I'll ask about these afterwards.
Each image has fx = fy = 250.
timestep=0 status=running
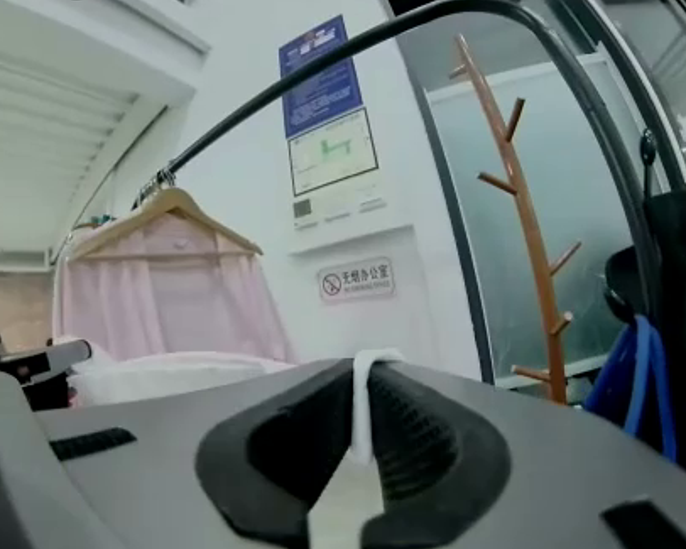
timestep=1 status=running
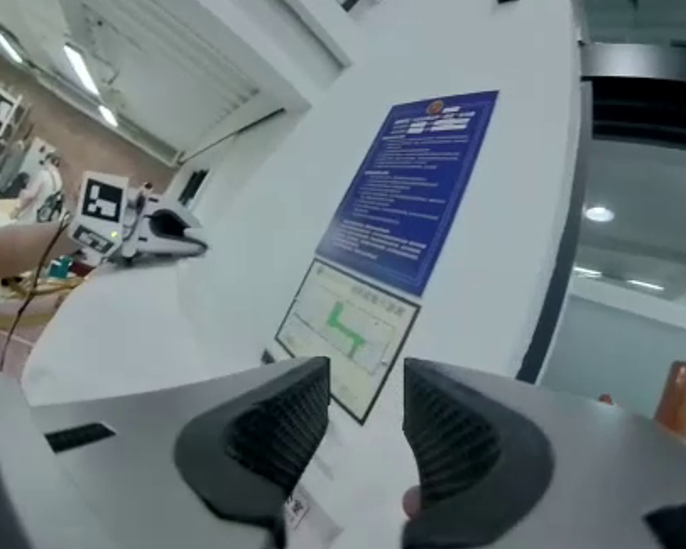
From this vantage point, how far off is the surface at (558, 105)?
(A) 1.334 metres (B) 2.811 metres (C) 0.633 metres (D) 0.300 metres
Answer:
D
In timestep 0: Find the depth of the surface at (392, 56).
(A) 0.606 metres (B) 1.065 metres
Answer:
A
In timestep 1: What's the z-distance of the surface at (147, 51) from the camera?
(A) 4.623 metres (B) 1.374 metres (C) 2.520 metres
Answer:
B
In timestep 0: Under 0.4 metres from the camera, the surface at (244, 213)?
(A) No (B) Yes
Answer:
A
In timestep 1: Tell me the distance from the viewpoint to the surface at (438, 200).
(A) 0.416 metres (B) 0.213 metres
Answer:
A
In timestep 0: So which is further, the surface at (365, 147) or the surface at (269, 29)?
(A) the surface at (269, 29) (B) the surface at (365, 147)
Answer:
A
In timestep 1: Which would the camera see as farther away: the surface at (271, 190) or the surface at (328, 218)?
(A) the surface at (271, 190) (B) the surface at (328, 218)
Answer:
A
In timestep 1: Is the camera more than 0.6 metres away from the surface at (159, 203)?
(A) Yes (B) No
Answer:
B
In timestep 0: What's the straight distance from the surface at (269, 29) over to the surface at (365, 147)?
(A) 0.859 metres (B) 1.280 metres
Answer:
A
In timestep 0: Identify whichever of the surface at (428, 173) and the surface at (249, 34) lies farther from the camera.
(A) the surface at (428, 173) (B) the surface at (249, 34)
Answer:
B
